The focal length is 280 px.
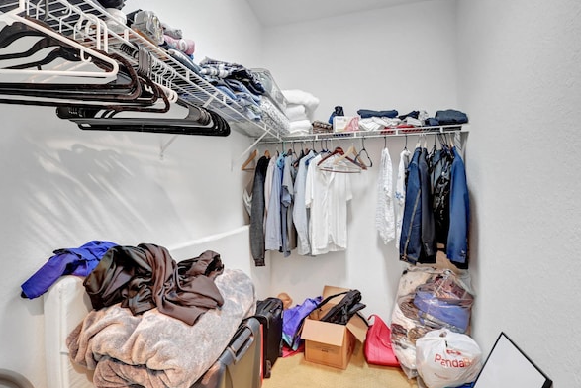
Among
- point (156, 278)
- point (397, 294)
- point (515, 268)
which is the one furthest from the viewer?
point (397, 294)

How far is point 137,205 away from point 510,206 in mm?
1882

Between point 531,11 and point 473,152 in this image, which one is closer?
point 531,11

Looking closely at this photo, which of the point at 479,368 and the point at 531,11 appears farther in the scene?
the point at 479,368

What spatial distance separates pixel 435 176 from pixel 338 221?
0.84 metres

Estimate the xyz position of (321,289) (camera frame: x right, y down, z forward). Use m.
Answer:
(0.30, 0.95, 2.84)

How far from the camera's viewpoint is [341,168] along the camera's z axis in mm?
2434

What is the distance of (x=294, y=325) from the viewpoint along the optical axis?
2.44 m

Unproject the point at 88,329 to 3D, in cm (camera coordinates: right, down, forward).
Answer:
(-58, 39, 79)

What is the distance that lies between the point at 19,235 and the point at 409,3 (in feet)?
10.6

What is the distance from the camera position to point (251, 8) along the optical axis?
2709mm

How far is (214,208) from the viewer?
196cm

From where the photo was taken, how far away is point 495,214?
1.72m

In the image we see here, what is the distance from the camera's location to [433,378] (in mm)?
1837

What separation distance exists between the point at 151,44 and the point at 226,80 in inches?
23.1

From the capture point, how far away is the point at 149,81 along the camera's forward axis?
2.40 feet

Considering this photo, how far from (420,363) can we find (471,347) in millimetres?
334

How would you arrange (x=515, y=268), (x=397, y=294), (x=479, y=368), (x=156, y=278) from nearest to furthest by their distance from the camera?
1. (x=156, y=278)
2. (x=515, y=268)
3. (x=479, y=368)
4. (x=397, y=294)

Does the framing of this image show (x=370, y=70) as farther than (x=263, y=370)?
Yes

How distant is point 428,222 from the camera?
2.17 m

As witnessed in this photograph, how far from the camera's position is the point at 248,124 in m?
2.17

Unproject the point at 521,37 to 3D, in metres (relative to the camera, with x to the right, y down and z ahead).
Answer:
(1.09, -0.74, 1.40)

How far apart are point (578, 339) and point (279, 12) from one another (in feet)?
10.1
